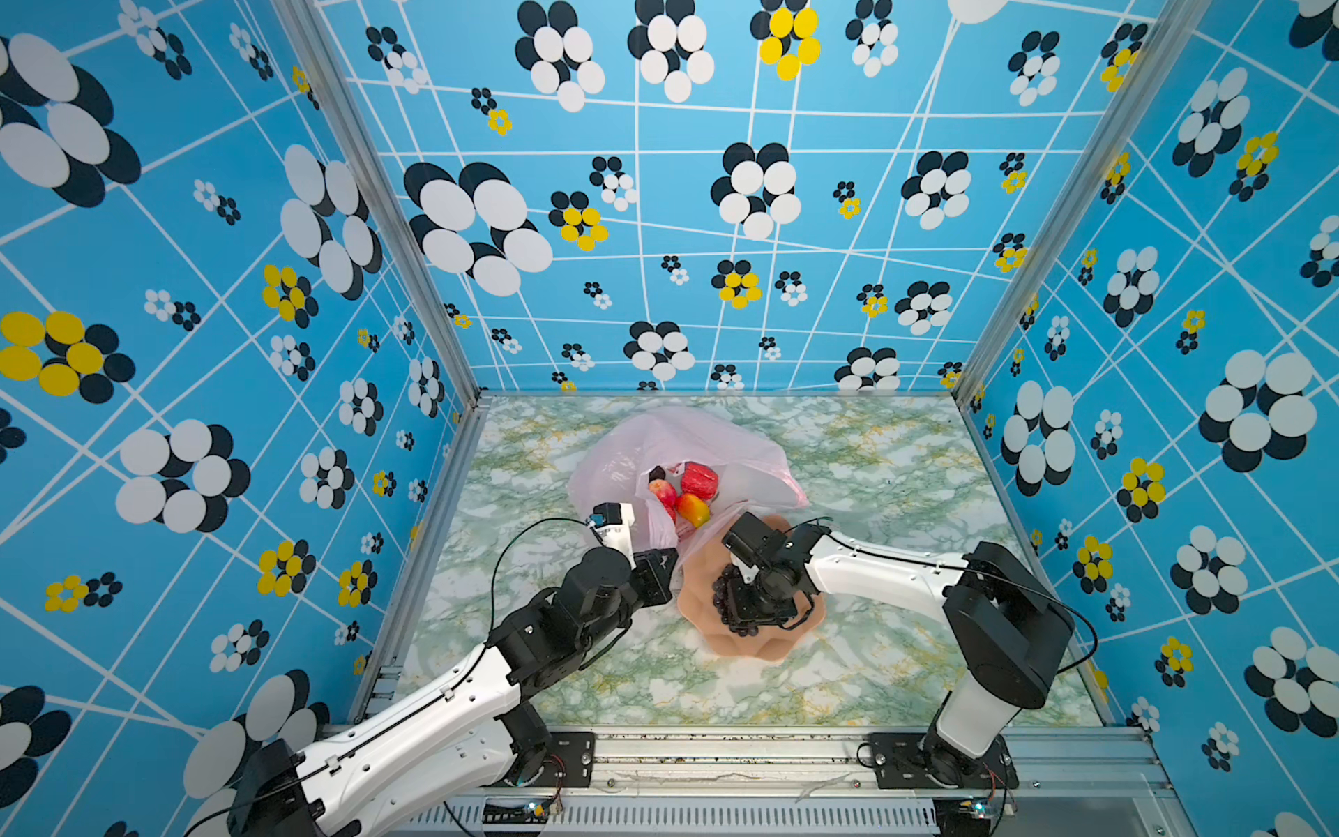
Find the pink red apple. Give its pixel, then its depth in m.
(661, 489), 0.996 m
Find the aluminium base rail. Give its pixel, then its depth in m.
(648, 782), 0.736 m
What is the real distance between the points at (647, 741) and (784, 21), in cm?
107.5
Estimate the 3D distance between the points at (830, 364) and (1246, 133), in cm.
70.9
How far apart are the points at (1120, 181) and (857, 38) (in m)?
0.48
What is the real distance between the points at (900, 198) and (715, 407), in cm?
55.2
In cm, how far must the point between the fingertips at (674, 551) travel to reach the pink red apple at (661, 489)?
24.9
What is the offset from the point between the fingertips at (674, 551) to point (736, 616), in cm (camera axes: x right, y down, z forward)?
9.1, 9.8, 0.5
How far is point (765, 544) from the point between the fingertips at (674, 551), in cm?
13.6
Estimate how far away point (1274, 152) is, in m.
0.60
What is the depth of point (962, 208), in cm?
92.5
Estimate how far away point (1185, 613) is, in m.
0.72
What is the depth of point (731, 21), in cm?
73.1
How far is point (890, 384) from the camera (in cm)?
124.9
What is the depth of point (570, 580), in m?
0.55
